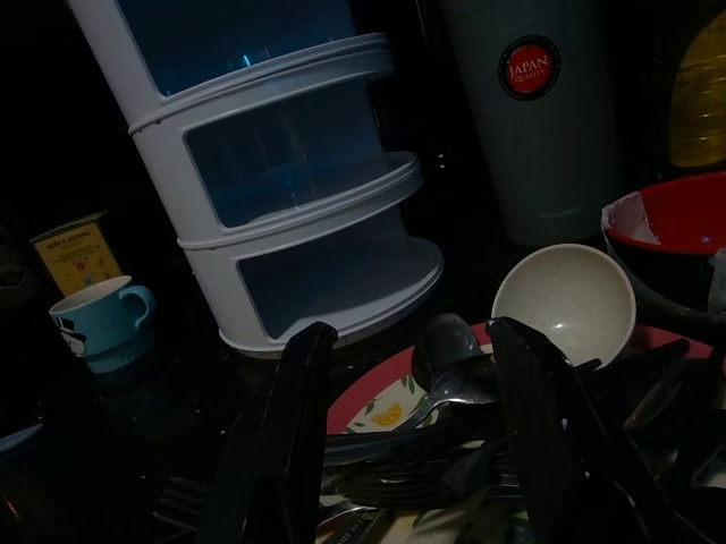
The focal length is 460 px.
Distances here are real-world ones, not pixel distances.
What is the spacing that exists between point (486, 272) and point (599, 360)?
212 mm

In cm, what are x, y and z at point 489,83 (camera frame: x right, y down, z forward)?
(10.4, -16.1, 39.7)

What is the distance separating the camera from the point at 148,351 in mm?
491

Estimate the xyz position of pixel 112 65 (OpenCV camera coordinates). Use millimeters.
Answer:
(-185, -147, 328)

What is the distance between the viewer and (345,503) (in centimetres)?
19.7

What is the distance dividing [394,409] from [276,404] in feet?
0.650

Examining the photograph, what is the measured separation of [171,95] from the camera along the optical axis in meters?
0.327

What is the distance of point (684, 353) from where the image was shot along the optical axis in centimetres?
21.9

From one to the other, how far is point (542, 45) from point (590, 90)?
56 mm

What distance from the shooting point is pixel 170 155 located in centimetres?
33.7

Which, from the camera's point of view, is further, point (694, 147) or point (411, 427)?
point (694, 147)

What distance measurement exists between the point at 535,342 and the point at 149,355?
48.3 centimetres

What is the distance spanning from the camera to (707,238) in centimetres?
30.5

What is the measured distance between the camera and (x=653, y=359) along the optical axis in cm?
21.2

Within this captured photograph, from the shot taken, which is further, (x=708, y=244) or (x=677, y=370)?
(x=708, y=244)

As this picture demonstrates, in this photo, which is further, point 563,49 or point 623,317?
point 563,49

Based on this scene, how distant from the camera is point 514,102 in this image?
0.390m

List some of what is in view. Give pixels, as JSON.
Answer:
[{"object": "tiered container", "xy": [272, 169]}]
